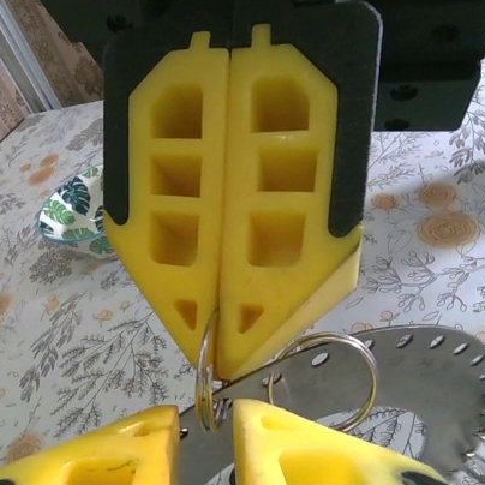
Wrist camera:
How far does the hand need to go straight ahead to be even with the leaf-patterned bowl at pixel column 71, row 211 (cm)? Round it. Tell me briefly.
36 centimeters ahead.

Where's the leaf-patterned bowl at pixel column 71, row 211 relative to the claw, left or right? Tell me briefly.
Hmm, left.

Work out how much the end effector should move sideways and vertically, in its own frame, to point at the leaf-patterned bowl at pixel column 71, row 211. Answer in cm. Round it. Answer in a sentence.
You'd move 13 centimeters left and 9 centimeters down.

